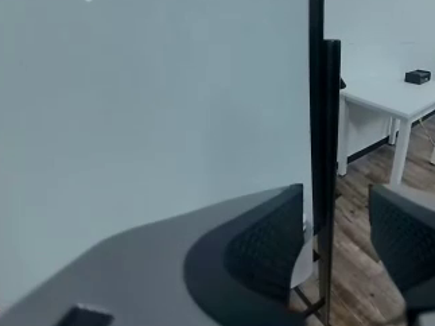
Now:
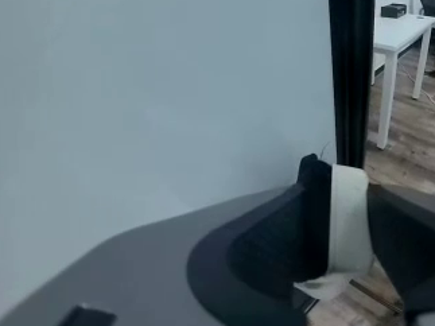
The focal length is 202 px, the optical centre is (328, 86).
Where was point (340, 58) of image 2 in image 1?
[316, 139]
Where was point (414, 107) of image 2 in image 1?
[430, 172]
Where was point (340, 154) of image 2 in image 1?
[315, 196]
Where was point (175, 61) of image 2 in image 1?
[236, 138]
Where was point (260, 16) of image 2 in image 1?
[271, 123]
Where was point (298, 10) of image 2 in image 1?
[290, 118]
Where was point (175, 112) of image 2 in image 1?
[232, 156]
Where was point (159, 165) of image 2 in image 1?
[220, 175]
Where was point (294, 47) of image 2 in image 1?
[287, 135]
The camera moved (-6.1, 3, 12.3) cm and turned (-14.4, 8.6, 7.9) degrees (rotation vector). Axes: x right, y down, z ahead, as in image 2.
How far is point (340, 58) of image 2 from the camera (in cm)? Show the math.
In image 1: (316, 139)
Lens distortion: small
Corrected for the turn = (316, 139) rotated by (14.4, -8.6, -7.9) degrees = (290, 91)
Disparity in x = 290 − 340 = -50 px
Pixels from centre = 290 − 328 = -38 px
Depth = (focal length × move right − pixels from centre × move ahead) / disparity = (202 × (-6.1) − (-38) × 12.3) / (-50) = (-1232.2 − (-467.4)) / (-50) = -764.8 / (-50) = 15.3 cm
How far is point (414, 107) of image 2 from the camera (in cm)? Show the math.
In image 1: (430, 172)
Lens distortion: too large to triangulate
Estimated depth ≈ 173.4 cm
